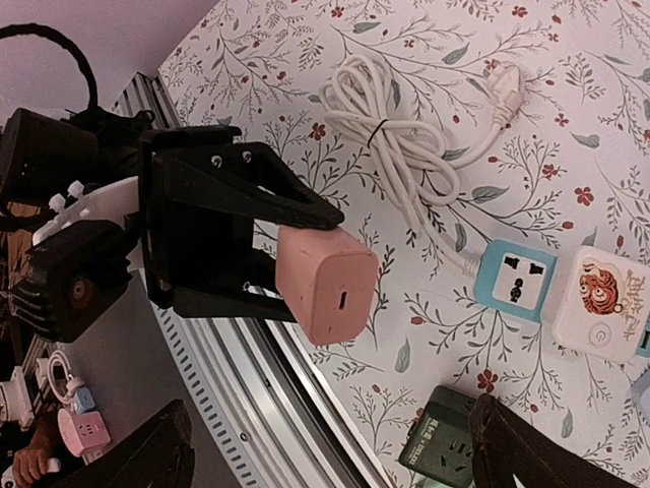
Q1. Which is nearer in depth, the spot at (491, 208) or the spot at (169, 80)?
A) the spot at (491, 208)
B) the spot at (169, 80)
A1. A

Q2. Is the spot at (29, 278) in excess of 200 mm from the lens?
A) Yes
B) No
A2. B

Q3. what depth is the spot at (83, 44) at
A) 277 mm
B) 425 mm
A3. B

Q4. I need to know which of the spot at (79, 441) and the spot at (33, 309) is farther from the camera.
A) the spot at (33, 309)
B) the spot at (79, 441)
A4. B

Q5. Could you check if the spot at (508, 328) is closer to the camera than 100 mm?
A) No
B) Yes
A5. A

